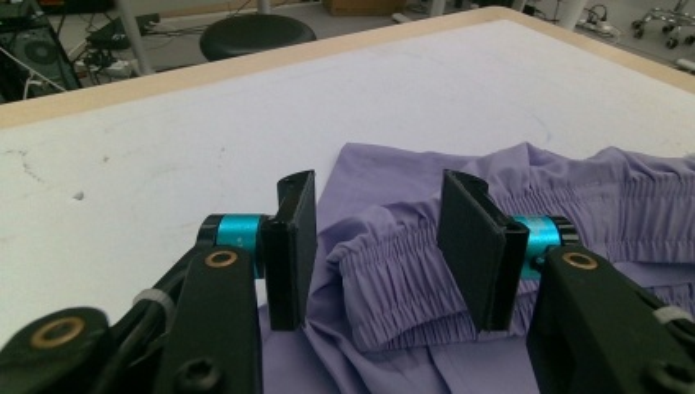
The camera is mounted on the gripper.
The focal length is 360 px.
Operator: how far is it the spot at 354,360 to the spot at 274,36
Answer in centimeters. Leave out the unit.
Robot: 98.0
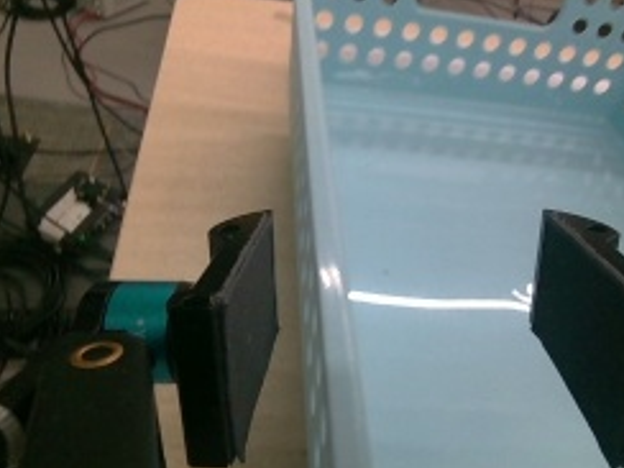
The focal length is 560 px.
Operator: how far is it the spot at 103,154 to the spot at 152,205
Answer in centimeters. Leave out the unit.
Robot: 108.7
